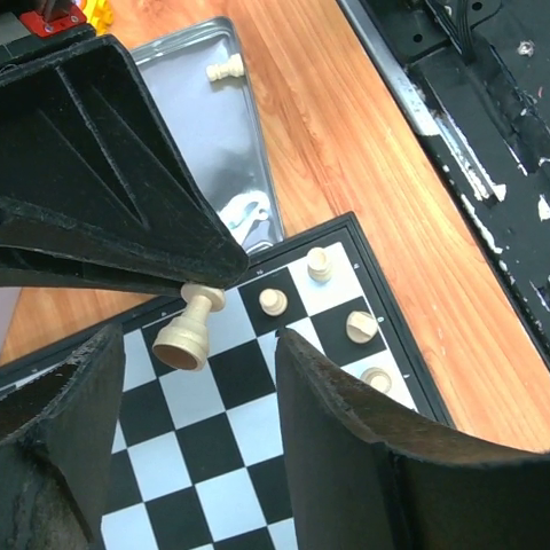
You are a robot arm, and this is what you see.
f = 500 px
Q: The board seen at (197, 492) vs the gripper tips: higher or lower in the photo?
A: Lower.
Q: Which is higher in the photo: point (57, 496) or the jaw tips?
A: The jaw tips.
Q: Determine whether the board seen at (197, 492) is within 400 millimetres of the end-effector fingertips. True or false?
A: True.
